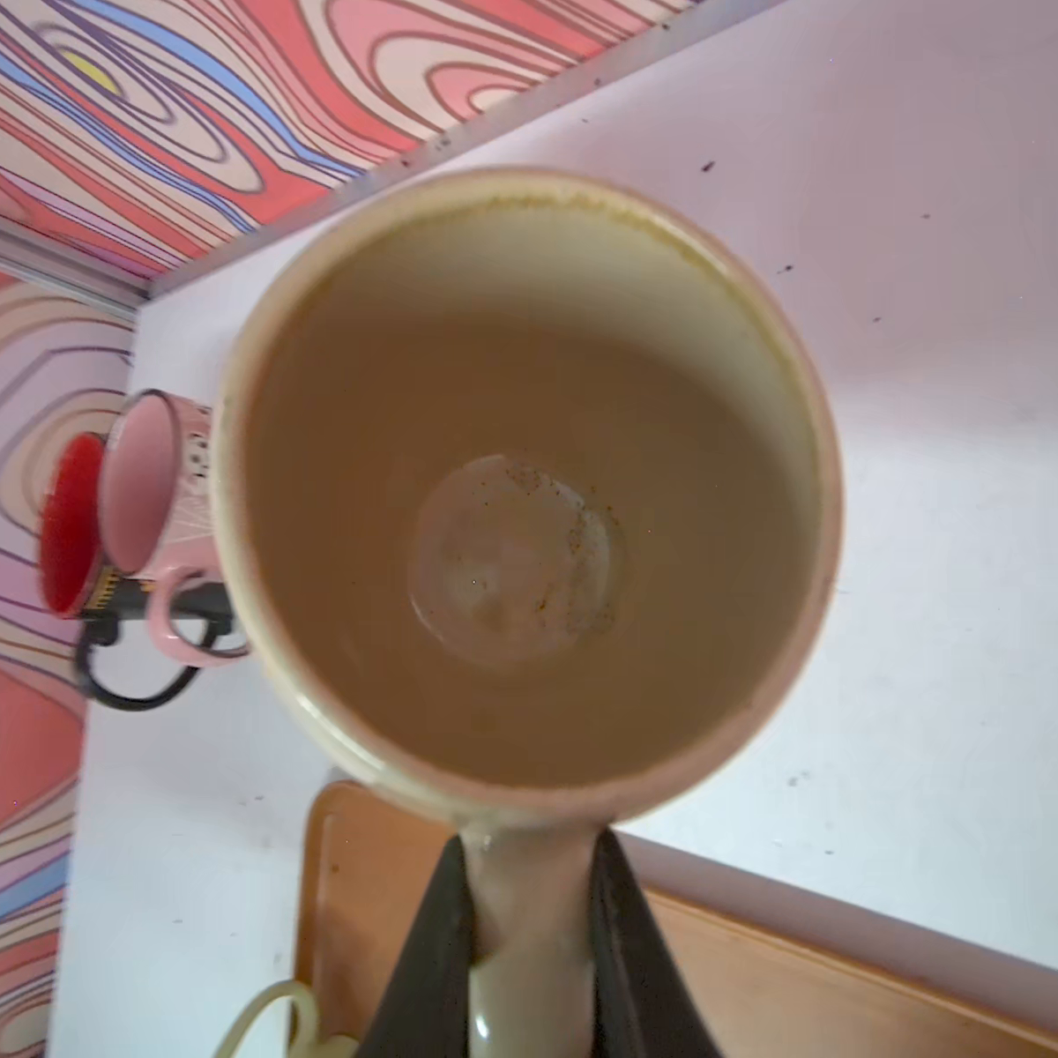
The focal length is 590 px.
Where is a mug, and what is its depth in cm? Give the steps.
Location: (153, 482)
Opposite edges: (141, 392), (184, 662)
Span in the image = sqrt((184 - 141)^2 + (662 - 392)^2) = 273 px
True span: about 12.8 cm
Distance from the camera = focal length * true span / span in the image = 590 * 12.8 / 273 = 27.7 cm
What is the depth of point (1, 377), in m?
0.569
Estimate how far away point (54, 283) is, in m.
0.594
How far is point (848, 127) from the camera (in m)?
0.233
